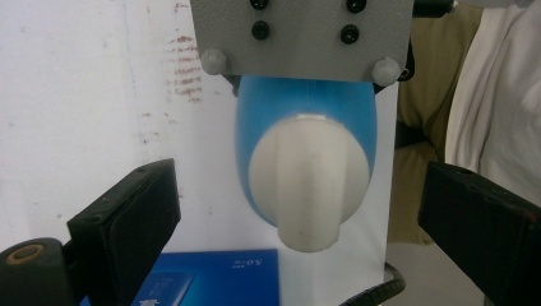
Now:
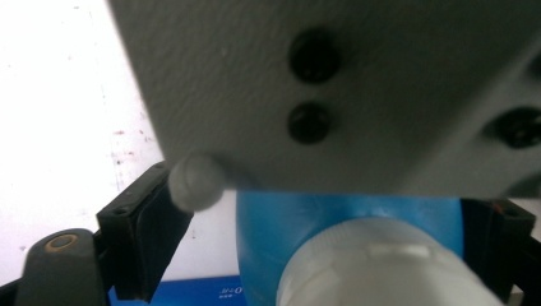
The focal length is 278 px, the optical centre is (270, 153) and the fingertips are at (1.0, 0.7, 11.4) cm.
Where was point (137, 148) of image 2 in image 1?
[161, 129]
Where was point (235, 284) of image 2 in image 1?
[246, 257]
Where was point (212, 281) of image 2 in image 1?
[225, 254]
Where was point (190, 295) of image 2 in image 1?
[207, 264]
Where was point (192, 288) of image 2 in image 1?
[208, 259]
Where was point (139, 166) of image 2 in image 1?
[163, 145]
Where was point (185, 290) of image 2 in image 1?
[203, 260]
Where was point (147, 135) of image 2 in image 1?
[171, 118]
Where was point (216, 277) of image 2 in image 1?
[228, 251]
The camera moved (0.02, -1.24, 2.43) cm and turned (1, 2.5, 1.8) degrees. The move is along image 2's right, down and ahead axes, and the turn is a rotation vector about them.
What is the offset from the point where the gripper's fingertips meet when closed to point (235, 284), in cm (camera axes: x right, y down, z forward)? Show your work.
In image 1: (246, 257)
Lens distortion: small
Without the rotation = (246, 257) rotated by (-1, -2.5, -1.8) degrees = (237, 264)
Parallax in y = 264 − 284 = -20 px
Pixels from centre = 264 − 153 = 111 px
Depth = (focal length × move down − pixels from centre × move ahead) ÷ parallax = (278 × (-1.24) − 111 × 2.43) ÷ (-20) = (-344.72 − 269.73) ÷ (-20) = -614.45 ÷ (-20) = 30.7 cm
Right of the camera ≈ -3.9 cm
Down from the camera ≈ 14.7 cm
From the fingertips = (right, down, depth) − fingertips = (-3.9, 14.7, 30.7) − (1.0, 0.7, 11.4) = (-4.9, 14.0, 19.3) cm
If I closed now, would that point be between the fingertips? no
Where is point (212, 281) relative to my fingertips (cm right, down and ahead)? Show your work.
In image 1: (225, 254)
Lens distortion: small
Without the rotation = (225, 254) rotated by (-1, -2.5, -1.8) degrees = (215, 262)
Parallax in y = 262 − 281 = -19 px
Pixels from centre = 262 − 153 = 109 px
Depth = (focal length × move down − pixels from centre × move ahead) ÷ parallax = (278 × (-1.24) − 109 × 2.43) ÷ (-19) = (-344.72 − 264.87) ÷ (-19) = -609.59 ÷ (-19) = 32.1 cm
Right of the camera ≈ -6.8 cm
Down from the camera ≈ 14.9 cm
From the fingertips = (right, down, depth) − fingertips = (-6.8, 14.9, 32.1) − (1.0, 0.7, 11.4) = (-7.8, 14.2, 20.7) cm
If I closed now, would that point be between the fingertips? no
